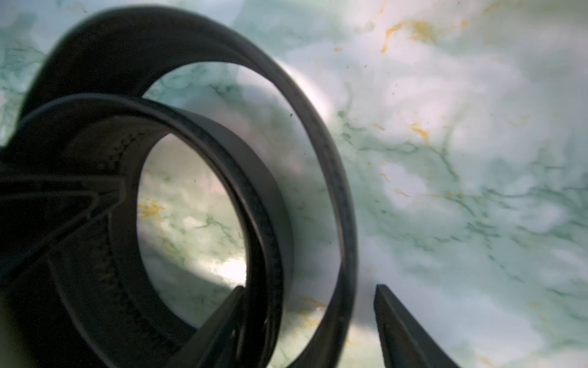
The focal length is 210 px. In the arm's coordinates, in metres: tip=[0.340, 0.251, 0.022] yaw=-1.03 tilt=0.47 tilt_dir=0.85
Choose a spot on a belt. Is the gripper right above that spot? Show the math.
Belt: pixel (95, 42)
Where the gripper would land: (310, 284)
Offset right in the image ≈ -0.096 m
Offset up in the image ≈ 0.108 m
Image right, in the arm's axes = (cos(yaw), sin(yaw)) = (cos(-1.03), sin(-1.03)) = (0.515, -0.857)
Image up, in the arm's axes = (-sin(yaw), cos(yaw)) = (0.857, 0.515)
Move = offset right × image right + offset up × image up = -0.096 × (0.515, -0.857) + 0.108 × (0.857, 0.515) = (0.043, 0.138) m
Goal = tip + move = (0.340, 0.251) + (0.043, 0.138) = (0.383, 0.389) m
Length of the move = √(0.043² + 0.138²) = 0.145 m
Lined up (within 0.02 m)? 0.145 ≥ 0.02, so no
